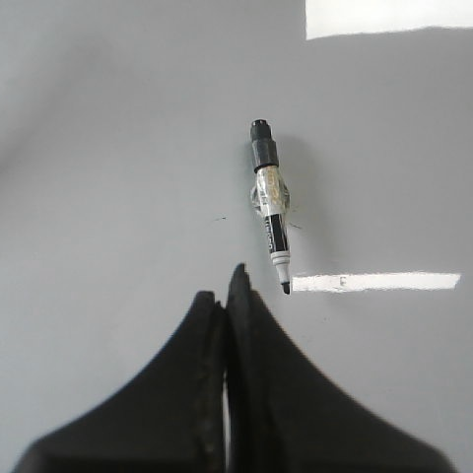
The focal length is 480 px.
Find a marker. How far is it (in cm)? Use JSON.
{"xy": [268, 202], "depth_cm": 35.9}
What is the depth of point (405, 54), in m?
0.404
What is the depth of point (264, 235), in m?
0.380
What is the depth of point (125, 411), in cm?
6.7
